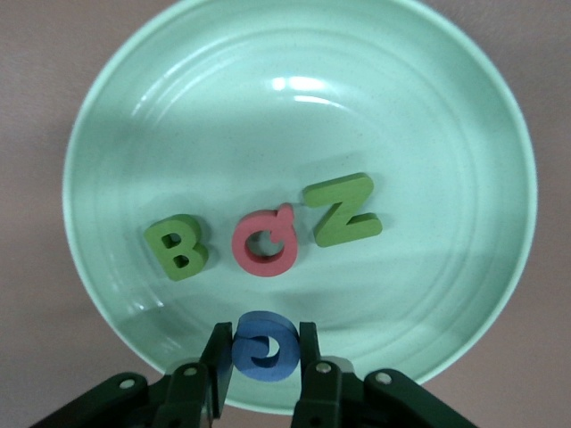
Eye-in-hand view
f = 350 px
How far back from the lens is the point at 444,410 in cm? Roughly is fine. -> 9 cm
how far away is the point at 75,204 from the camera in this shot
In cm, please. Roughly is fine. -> 14 cm
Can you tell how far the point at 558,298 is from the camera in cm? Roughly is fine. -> 18 cm
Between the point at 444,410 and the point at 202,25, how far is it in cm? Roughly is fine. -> 15 cm
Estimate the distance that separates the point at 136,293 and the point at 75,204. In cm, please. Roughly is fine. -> 5 cm
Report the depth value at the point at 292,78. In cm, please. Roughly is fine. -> 14 cm
